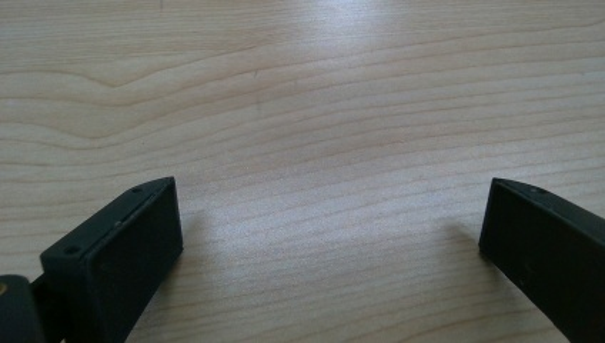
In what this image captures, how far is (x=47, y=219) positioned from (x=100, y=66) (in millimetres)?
68

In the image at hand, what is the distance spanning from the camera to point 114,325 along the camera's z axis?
6.1 centimetres

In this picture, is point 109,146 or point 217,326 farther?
point 109,146

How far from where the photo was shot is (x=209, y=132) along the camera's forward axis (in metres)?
0.116

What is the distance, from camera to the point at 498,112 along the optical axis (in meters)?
0.120

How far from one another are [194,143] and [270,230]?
1.73 inches

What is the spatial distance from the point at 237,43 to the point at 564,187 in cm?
13.8

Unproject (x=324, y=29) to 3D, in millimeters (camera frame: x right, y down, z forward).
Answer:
(11, -65, 141)

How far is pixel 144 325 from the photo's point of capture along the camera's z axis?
8.7 centimetres

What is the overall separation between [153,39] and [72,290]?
4.71 inches

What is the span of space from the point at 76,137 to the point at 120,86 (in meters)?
0.027

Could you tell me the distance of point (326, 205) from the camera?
10.3 cm

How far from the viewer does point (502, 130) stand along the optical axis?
0.116 m

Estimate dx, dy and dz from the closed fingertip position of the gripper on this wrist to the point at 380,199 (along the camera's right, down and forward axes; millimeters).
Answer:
(16, 3, -9)

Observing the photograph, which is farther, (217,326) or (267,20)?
(267,20)

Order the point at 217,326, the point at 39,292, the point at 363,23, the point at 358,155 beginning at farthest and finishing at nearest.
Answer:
the point at 363,23
the point at 358,155
the point at 217,326
the point at 39,292

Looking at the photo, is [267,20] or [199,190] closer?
[199,190]

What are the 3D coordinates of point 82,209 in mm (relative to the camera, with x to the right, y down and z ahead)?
(-73, 13, 103)

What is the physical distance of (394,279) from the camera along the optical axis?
93 mm

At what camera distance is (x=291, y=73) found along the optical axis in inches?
5.08

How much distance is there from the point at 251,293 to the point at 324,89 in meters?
0.081

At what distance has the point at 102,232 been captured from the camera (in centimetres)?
6.0

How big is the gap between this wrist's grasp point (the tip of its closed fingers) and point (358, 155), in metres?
0.016

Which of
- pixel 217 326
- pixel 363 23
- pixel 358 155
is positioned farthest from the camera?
pixel 363 23

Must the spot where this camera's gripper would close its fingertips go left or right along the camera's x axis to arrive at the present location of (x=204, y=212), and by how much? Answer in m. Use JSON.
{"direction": "left", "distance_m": 0.043}

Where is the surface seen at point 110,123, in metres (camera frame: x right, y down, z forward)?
(-0.073, -0.018, 0.118)

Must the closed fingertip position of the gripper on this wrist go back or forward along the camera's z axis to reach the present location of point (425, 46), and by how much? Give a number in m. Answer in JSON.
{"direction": "forward", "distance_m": 0.023}
